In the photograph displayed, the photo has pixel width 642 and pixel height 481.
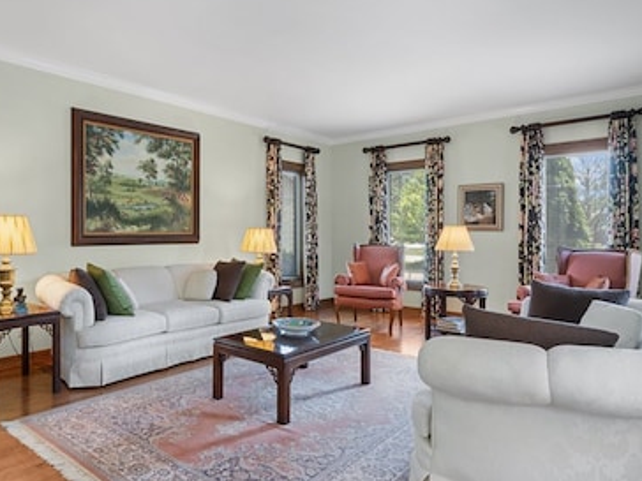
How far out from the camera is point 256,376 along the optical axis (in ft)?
13.6

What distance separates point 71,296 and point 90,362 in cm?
55

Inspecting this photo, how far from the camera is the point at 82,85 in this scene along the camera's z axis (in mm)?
4641

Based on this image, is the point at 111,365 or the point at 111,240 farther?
the point at 111,240

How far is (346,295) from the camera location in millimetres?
6571

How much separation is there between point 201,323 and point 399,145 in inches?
179

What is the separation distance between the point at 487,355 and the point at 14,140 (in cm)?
426

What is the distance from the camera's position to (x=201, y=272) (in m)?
5.30

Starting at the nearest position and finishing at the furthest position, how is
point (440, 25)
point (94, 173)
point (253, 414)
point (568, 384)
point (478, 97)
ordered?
point (568, 384) → point (253, 414) → point (440, 25) → point (94, 173) → point (478, 97)

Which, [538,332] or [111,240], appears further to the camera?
[111,240]

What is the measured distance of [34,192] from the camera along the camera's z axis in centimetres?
425

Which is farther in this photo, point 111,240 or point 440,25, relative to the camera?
point 111,240

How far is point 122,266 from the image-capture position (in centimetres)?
506

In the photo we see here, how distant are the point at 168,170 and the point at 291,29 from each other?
8.12 ft

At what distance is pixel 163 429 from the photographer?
9.78ft

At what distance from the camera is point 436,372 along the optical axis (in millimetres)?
2099

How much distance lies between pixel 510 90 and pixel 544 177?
4.62 feet

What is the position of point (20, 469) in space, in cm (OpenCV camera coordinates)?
(-161, 123, 236)

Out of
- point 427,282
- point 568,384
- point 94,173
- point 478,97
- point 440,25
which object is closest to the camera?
point 568,384

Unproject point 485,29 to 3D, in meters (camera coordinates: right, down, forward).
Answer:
(1.26, -1.69, 4.14)

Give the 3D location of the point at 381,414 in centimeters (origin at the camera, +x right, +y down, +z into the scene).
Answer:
(38, 119, 346)

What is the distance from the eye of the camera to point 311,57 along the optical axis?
4.54 metres

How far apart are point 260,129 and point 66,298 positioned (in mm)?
4229
